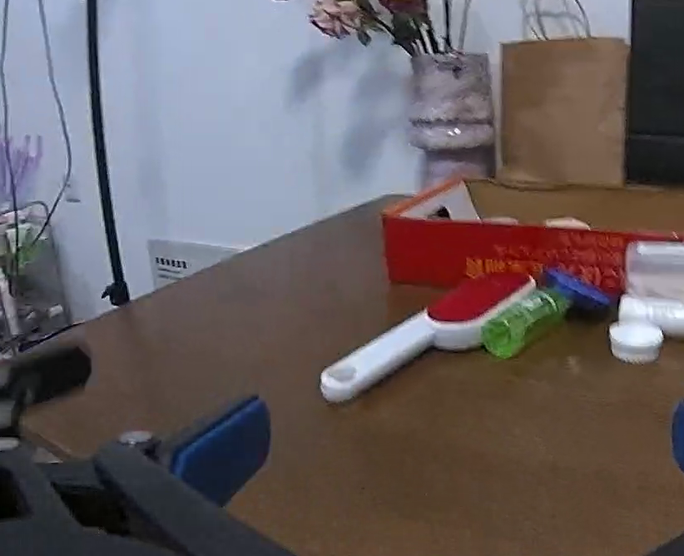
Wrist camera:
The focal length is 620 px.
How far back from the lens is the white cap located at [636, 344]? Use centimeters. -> 41.2 cm
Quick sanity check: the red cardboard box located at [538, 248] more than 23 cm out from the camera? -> yes
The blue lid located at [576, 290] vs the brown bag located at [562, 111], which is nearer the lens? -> the blue lid
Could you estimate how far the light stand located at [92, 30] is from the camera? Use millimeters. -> 994 mm
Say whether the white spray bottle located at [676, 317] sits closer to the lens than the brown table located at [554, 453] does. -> no
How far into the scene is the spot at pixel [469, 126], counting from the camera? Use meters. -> 0.891 m
